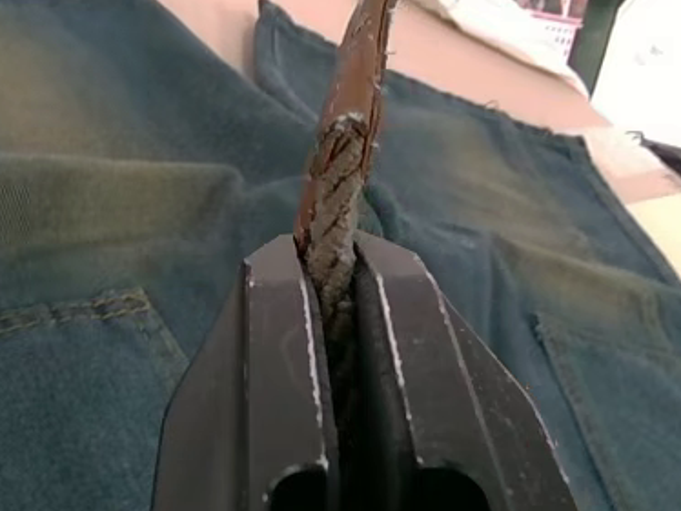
How far from the spot at (421, 219) is the spot at (128, 10), in mm?
182 millimetres
Find the distance between the spot at (266, 22) and the camera. (Unit: mm)
418 millimetres
Find the distance between the spot at (104, 400) and the camera. (Unit: mm)
199 millimetres
For this image, determine the depth of the spot at (543, 182). (Unit: mm)
483 millimetres
Let me know the depth of the spot at (421, 219). (Unit: mm)
349 millimetres
How far is the spot at (102, 242) from me, looking through this camera, in mm?
238 millimetres
How far does the camera sit from the spot at (128, 10), in mm?
352 millimetres
Find the depth of the spot at (487, 10). (Unit: mm)
662 millimetres
